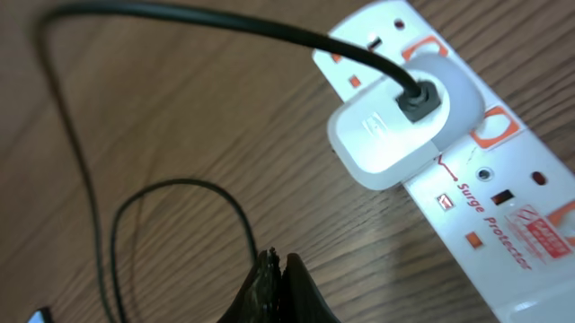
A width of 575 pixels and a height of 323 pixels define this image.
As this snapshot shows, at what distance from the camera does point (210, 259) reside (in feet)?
0.830

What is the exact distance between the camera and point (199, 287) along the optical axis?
10.08 inches

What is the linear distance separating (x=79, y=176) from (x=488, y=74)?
0.429m

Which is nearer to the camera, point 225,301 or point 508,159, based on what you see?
point 508,159

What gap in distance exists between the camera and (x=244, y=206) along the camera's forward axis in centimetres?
24.2

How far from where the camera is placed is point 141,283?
0.954ft

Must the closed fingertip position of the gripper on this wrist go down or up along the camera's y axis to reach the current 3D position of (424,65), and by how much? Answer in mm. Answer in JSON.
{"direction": "up", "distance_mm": 79}

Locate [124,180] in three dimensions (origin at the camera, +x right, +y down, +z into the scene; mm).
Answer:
(-177, 23, 319)

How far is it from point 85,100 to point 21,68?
0.513ft

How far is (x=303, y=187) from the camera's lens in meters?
0.219

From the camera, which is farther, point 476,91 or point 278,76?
point 278,76

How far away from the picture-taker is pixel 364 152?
5.68 inches

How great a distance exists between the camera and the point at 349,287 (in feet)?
0.644

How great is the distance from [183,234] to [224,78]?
0.149 metres

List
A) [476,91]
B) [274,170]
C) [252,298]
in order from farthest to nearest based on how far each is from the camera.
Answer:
[274,170]
[476,91]
[252,298]

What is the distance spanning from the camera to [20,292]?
1.319 ft

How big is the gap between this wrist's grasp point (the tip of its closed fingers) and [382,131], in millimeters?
82

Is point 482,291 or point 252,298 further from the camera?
point 482,291

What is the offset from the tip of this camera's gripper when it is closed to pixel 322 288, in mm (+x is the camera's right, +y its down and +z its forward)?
(27, 56, 110)

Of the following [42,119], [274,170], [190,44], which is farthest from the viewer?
[42,119]

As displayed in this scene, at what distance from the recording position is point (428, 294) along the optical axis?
174 mm

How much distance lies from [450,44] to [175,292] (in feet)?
0.975

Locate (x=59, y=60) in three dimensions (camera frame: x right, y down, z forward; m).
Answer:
(-0.304, -0.135, 0.390)

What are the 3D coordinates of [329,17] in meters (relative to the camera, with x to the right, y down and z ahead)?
(0.034, -0.110, 0.223)

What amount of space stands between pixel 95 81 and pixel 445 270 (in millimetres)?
422

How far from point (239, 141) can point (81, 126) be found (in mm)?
255

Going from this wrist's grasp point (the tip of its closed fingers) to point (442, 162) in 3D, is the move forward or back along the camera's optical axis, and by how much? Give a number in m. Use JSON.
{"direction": "forward", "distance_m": 0.059}
